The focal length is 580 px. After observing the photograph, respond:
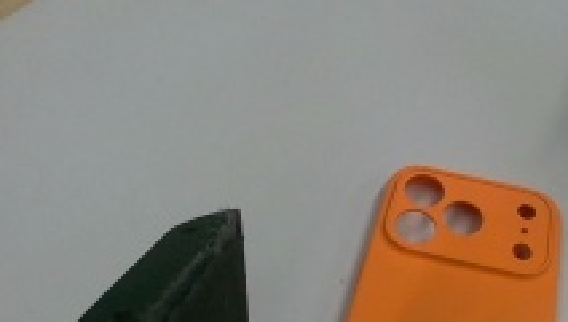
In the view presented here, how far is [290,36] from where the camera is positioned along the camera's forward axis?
33.1 cm

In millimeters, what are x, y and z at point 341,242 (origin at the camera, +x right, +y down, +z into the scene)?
(24, 34, 240)

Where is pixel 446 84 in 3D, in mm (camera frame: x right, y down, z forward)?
(84, -40, 298)

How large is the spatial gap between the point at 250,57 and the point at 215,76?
22 mm

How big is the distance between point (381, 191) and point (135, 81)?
14.0 cm

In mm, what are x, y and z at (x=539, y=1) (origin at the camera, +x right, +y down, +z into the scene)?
(154, -97, 338)

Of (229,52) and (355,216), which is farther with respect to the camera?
(229,52)

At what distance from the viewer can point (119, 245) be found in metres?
0.25

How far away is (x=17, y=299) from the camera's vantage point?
237mm

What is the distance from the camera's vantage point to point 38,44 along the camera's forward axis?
0.34 metres

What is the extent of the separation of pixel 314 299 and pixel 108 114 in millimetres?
142

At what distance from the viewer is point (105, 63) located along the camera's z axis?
0.33 m

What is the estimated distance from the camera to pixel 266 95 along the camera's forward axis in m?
0.30

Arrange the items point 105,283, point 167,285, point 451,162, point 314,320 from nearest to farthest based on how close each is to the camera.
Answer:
point 167,285 < point 314,320 < point 105,283 < point 451,162

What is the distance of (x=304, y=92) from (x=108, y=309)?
23.5cm

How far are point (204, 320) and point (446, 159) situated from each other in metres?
0.20

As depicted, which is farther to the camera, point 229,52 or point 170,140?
point 229,52

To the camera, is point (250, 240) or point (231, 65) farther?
point (231, 65)

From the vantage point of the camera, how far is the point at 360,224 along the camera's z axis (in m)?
0.24

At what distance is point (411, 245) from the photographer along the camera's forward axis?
219mm

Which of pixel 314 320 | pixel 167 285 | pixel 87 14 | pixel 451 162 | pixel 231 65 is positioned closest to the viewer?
pixel 167 285

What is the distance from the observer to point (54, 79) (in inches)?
12.61

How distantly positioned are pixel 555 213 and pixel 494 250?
36mm
